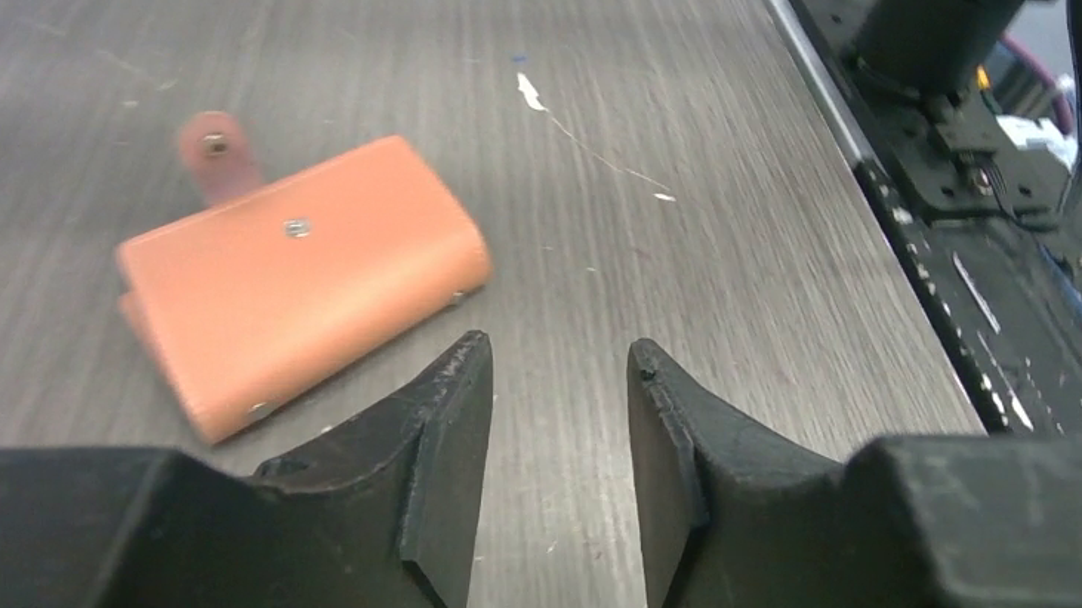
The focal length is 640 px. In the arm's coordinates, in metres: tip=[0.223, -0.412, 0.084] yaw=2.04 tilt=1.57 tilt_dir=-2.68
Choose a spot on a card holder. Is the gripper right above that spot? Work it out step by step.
Card holder: at (280, 281)
Where the gripper would land: (548, 466)
Gap right in the picture ≈ -0.089 m
Gap up in the picture ≈ 0.050 m
Picture right, in the arm's axes = (cos(yaw), sin(yaw)) = (cos(2.04), sin(2.04)) = (-0.452, 0.892)
Picture up, in the arm's axes = (-sin(yaw), cos(yaw)) = (-0.892, -0.452)
Move = gap right · picture right + gap up · picture up = -0.089 · (-0.452, 0.892) + 0.050 · (-0.892, -0.452) = (-0.004, -0.102) m
Target = tip + move = (0.223, -0.412) + (-0.004, -0.102) = (0.219, -0.514) m
Distance to move = √((-0.004)² + (-0.102)²) = 0.102 m
Lined up (within 0.02 m)? 0.102 ≥ 0.02, so no
